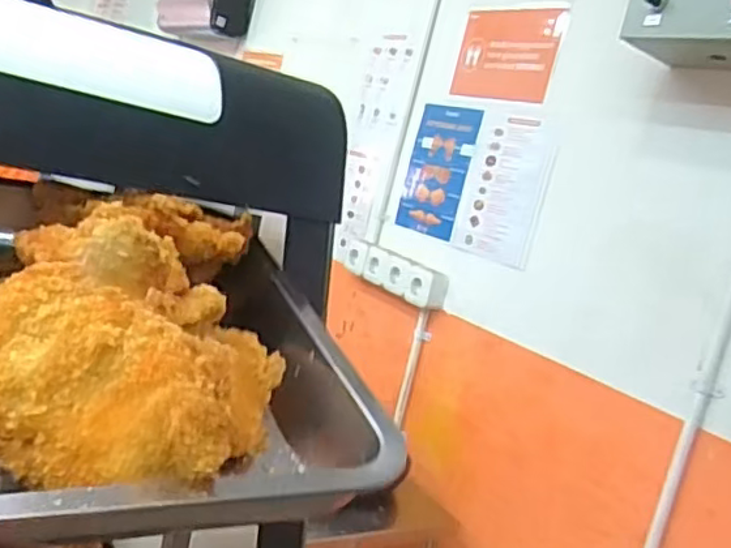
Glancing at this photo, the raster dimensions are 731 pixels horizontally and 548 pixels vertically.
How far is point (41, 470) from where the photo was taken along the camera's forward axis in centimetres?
29.5

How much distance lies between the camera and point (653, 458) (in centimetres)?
114.1

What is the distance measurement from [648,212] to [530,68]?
406mm

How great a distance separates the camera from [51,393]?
0.978ft

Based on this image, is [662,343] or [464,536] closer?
[662,343]

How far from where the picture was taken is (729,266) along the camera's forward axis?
3.660ft

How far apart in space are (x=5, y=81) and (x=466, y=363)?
1.178m

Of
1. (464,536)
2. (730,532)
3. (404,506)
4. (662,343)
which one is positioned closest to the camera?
(730,532)

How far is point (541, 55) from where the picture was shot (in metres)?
1.462

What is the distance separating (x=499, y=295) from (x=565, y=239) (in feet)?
0.609

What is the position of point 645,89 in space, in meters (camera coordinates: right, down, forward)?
(0.474, -0.313, 1.248)

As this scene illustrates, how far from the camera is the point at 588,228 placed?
4.419 feet

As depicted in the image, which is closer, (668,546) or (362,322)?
(668,546)

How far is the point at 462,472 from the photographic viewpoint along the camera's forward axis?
1.416 m

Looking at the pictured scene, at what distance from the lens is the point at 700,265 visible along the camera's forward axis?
1.161 m

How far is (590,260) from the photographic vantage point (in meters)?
1.342

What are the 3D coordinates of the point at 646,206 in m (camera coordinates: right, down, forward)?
(0.479, -0.114, 1.255)

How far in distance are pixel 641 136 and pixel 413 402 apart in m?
0.754

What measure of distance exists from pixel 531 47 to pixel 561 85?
4.86 inches

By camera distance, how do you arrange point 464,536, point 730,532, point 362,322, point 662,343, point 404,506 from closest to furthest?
point 730,532 < point 662,343 < point 464,536 < point 404,506 < point 362,322

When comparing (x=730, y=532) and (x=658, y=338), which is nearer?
(x=730, y=532)

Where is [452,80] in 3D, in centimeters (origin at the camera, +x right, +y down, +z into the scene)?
(19.4, -43.2, 166.1)

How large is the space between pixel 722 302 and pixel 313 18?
1574 millimetres
